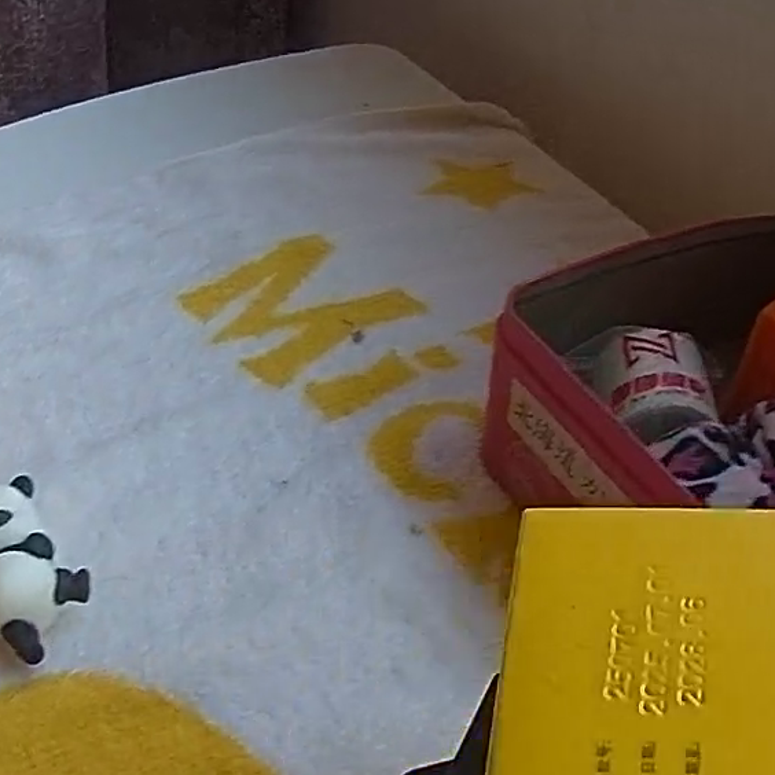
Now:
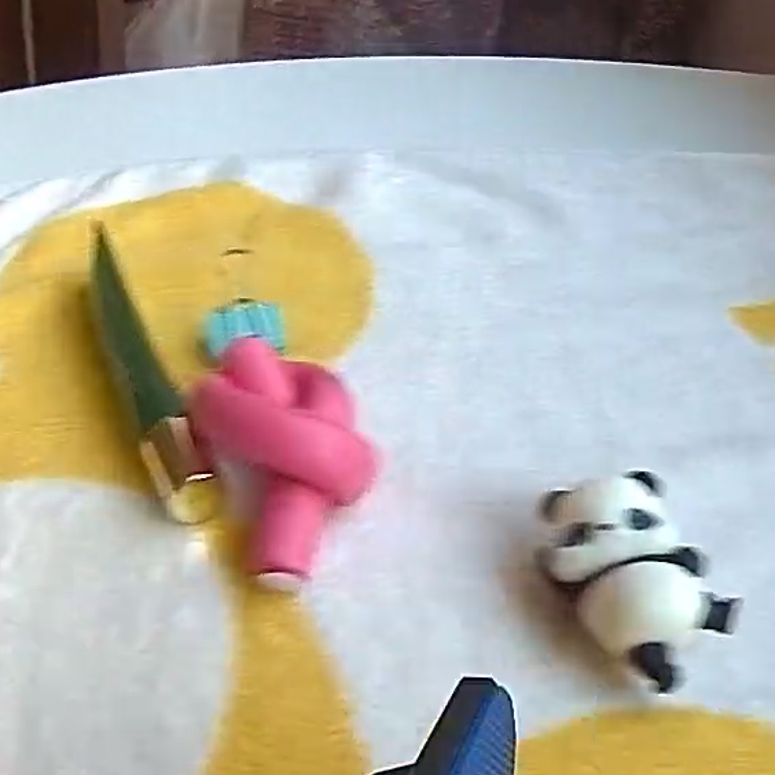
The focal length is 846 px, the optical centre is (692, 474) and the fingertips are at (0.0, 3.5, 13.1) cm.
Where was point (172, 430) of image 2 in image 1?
out of view
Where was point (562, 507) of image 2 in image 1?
out of view
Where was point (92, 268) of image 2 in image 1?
out of view
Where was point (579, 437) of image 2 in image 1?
[21, 455]
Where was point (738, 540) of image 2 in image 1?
[130, 513]
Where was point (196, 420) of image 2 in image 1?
out of view
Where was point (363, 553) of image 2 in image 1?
out of view
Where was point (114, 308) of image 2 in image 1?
out of view
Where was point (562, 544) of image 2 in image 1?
out of view
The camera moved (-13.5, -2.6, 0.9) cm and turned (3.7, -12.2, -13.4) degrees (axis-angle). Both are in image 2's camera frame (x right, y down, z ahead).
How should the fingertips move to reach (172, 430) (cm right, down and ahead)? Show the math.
Match in image 1: out of view, so can't triangulate
Estimated depth: about 19.3 cm
Right of the camera: about -13.7 cm
Down from the camera: about -1.2 cm
Offset = (right, down, depth) - fingertips = (-13.7, -1.2, 19.3) - (0.0, 3.5, 13.1) = (-13.7, -4.7, 6.2) cm
Between the fingers? no
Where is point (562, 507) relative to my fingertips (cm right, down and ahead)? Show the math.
Match in image 1: out of view, so can't triangulate
Estimated depth: about 20.7 cm
Right of the camera = (x - centre x) * depth / focal length = (562 - 692) * 20.7 / 846 = -3.2 cm
Down from the camera = (y - centre y) * depth / focal length = (507 - 474) * 20.7 / 846 = 0.8 cm
Offset = (right, down, depth) - fingertips = (-3.2, 0.8, 20.7) - (0.0, 3.5, 13.1) = (-3.2, -2.7, 7.6) cm
Between the fingers? no
